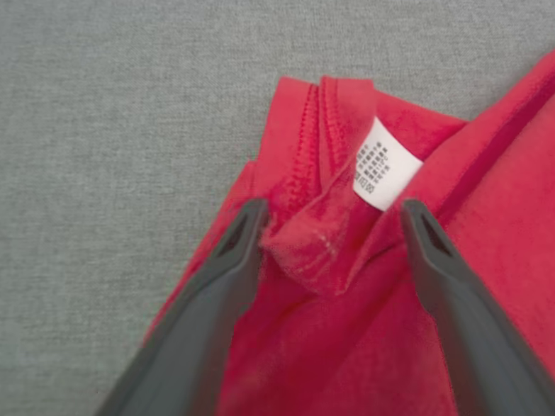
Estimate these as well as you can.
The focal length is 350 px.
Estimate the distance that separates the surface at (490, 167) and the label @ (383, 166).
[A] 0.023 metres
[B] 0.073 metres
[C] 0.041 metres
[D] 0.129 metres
C

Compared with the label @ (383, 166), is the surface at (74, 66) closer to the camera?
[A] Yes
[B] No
B

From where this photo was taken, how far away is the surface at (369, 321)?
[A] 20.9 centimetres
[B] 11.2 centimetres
B

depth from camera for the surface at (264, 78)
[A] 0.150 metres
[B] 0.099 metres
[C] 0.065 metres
A

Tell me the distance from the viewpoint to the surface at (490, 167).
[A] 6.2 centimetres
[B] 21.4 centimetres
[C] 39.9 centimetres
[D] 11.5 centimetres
D

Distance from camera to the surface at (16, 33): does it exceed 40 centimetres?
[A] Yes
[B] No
B

